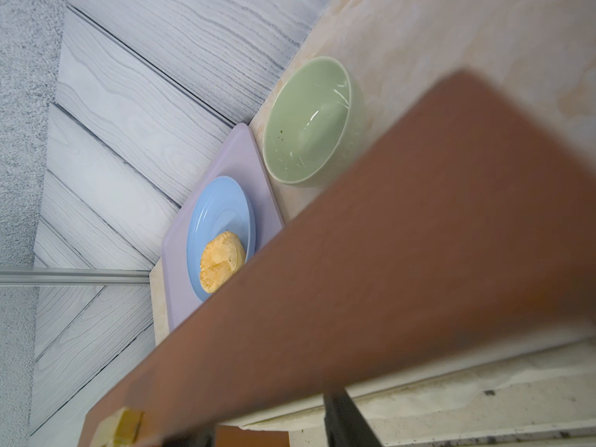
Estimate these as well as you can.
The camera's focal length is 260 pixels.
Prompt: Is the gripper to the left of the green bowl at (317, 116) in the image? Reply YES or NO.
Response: YES

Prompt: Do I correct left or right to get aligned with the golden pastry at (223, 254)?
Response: Left, no doubt.

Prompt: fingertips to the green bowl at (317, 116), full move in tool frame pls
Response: Measured from the fingertips in the gripper's frame, the green bowl at (317, 116) lies 5.3 centimeters to the right, 7.0 centimeters up and 25.5 centimeters forward.

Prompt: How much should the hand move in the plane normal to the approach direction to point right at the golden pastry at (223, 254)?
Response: It's 6.5 centimeters to the left and 9.8 centimeters down in the gripper's frame.

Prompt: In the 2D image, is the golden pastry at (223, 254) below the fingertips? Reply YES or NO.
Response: NO.

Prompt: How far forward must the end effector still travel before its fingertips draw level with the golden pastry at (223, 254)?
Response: 25.8 centimeters from the fingertips.

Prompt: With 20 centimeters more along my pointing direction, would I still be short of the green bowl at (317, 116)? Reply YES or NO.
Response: YES

